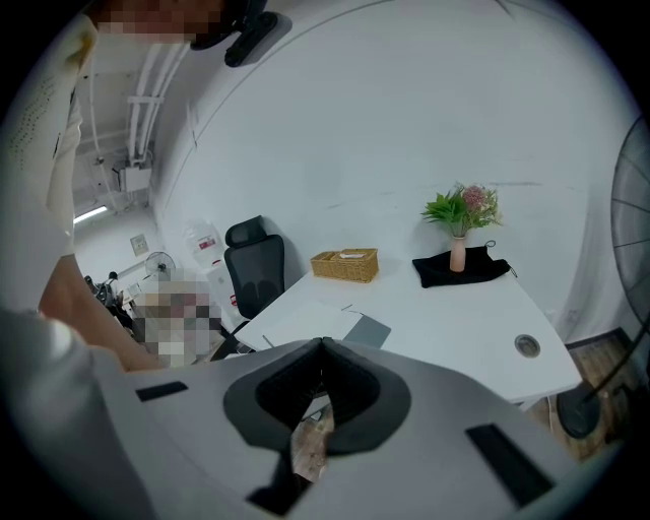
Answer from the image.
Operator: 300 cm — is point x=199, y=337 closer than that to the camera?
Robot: Yep.
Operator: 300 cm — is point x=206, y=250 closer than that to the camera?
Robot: Yep.
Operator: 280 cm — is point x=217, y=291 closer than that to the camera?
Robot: Yep.
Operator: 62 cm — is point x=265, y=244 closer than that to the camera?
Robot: Nope.
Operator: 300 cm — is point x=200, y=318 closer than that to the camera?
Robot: Yep.
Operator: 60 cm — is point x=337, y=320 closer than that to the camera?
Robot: Yep.
